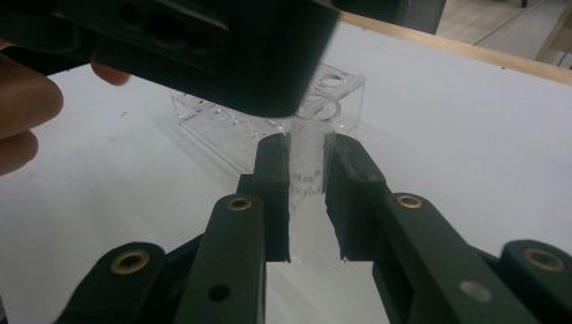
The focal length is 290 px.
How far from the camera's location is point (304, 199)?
0.096 metres

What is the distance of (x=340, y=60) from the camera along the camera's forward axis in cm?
38.0

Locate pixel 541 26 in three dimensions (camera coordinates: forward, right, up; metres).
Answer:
(2.249, 1.980, 1.054)

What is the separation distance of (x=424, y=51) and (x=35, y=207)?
450mm

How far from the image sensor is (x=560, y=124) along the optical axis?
0.890 feet

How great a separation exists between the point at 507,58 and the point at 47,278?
1.842 feet

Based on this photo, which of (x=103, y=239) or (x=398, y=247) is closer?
(x=398, y=247)

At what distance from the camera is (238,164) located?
244 millimetres

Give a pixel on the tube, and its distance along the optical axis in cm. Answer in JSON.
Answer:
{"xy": [306, 162], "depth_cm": 8.8}

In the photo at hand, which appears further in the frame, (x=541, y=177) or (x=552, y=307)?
(x=541, y=177)

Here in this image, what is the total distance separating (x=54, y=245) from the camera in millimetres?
195

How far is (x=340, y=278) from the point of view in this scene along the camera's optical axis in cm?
17.4

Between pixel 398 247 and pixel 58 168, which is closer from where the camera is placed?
pixel 398 247

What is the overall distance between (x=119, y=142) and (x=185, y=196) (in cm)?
10.2

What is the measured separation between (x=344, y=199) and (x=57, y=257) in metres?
0.203

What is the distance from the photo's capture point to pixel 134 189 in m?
0.228

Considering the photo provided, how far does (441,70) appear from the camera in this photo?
1.150ft

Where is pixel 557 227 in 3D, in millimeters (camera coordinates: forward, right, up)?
(193, 181, -43)
